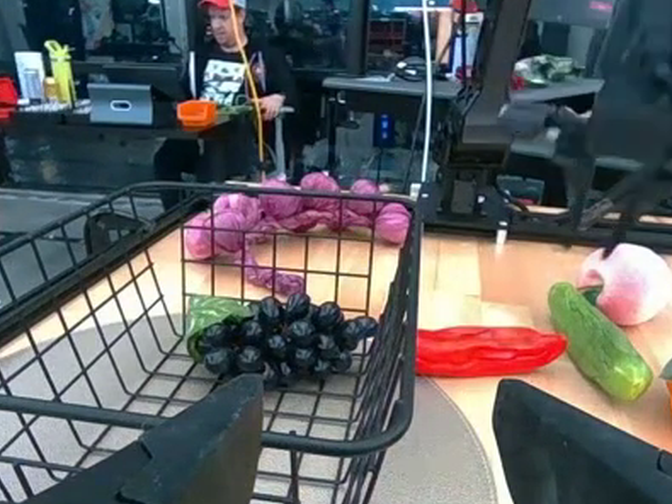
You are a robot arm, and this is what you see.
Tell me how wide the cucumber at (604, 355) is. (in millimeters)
42
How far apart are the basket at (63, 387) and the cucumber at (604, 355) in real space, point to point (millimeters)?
406
